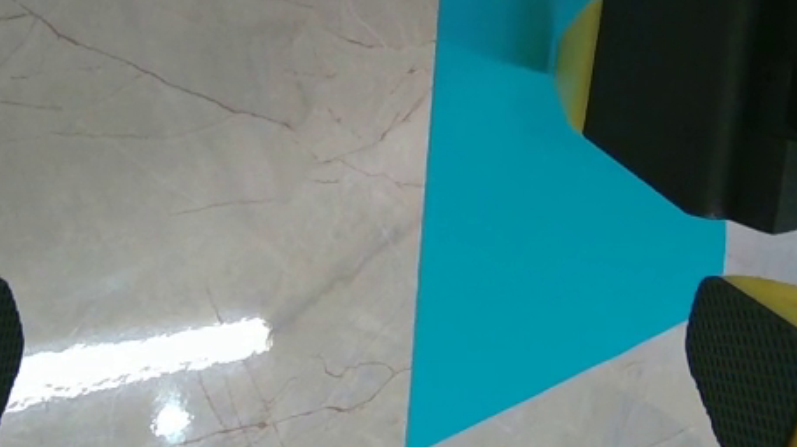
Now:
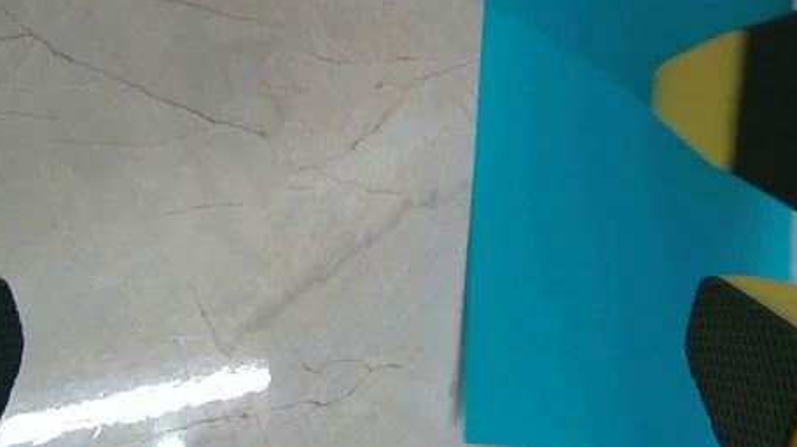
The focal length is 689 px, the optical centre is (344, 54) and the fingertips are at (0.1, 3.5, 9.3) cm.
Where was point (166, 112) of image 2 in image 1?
[182, 101]
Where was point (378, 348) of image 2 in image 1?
[403, 349]
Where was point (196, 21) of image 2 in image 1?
[216, 0]
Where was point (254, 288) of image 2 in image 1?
[274, 290]
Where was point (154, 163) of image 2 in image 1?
[168, 157]
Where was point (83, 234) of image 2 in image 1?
[90, 235]
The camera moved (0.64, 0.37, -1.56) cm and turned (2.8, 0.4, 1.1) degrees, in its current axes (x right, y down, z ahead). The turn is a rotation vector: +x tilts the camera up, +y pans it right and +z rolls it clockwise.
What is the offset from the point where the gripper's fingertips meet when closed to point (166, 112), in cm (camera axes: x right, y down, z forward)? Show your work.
Same point in image 1: (182, 101)
Lens distortion: small
Corrected for the turn = (182, 101) rotated by (-2.8, -0.4, -1.1) degrees = (177, 138)
Disparity in y = 138 - 112 = 26 px
Pixels from centre = 138 - 54 = 84 px
Depth = (focal length * move down - pixels from centre * move ahead) / disparity = (689 * 0.37 - 84 * (-1.56)) / 26 = (254.93 - (-131.04)) / 26 = 385.97 / 26 = 14.8 cm
Right of the camera = (x - centre x) * depth / focal length = (166 - 344) * 14.8 / 689 = -3.8 cm
Down from the camera = (y - centre y) * depth / focal length = (112 - 54) * 14.8 / 689 = 1.2 cm
From the fingertips = (right, down, depth) - fingertips = (-3.8, 1.2, 14.8) - (0.1, 3.5, 9.3) = (-3.9, -2.3, 5.5) cm
Would closing now pinch that exact spot? no
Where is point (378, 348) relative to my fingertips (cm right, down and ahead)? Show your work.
Same point in image 1: (403, 349)
Lens distortion: small
Corrected for the turn = (403, 349) rotated by (-2.8, -0.4, -1.1) degrees = (406, 388)
Disparity in y = 388 - 348 = 40 px
Pixels from centre = 388 - 54 = 334 px
Depth = (focal length * move down - pixels from centre * move ahead) / disparity = (689 * 0.37 - 334 * (-1.56)) / 40 = (254.93 - (-521.04)) / 40 = 775.97 / 40 = 19.4 cm
Right of the camera = (x - centre x) * depth / focal length = (378 - 344) * 19.4 / 689 = 1.0 cm
Down from the camera = (y - centre y) * depth / focal length = (348 - 54) * 19.4 / 689 = 8.3 cm
From the fingertips = (right, down, depth) - fingertips = (1.0, 8.3, 19.4) - (0.1, 3.5, 9.3) = (0.9, 4.8, 10.1) cm
Would closing now pinch that exact spot? no
